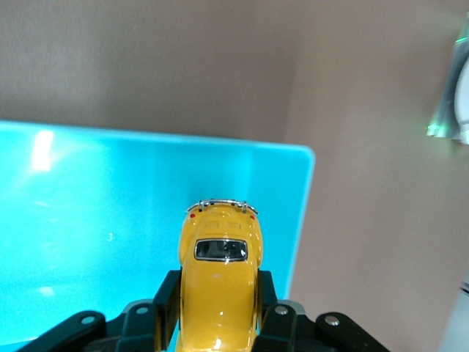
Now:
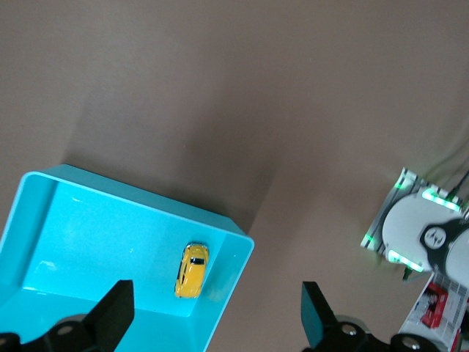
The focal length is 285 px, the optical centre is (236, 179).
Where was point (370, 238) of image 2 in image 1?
[438, 125]
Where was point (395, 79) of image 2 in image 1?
out of view
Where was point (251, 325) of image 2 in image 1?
[315, 284]
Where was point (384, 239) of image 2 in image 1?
[459, 117]
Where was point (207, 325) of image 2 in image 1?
hidden
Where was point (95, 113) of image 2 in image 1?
out of view
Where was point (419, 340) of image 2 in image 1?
on the gripper
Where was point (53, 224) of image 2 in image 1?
out of view
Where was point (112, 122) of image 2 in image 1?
out of view
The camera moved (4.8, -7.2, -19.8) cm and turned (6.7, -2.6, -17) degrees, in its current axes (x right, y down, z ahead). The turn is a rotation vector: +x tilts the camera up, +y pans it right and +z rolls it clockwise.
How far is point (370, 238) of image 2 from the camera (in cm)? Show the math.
Same point in image 1: (438, 125)
Lens distortion: small
With the camera's turn undone = (438, 125) rotated by (-6.7, 2.6, 17) degrees = (460, 222)
Shift in x = 460 - 370 = 90 px
Pixels from centre = 460 - 236 = 224 px
Depth = (focal length · move right - pixels from centre · move ahead) / shift = (285 · 4.8 - 224 · (-19.8)) / 90 = (1368 - (-4435.2)) / 90 = 5803.2 / 90 = 64.5 cm
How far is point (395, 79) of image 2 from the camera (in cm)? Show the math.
Same point in image 1: out of view, so can't triangulate
Depth ≈ 55.5 cm
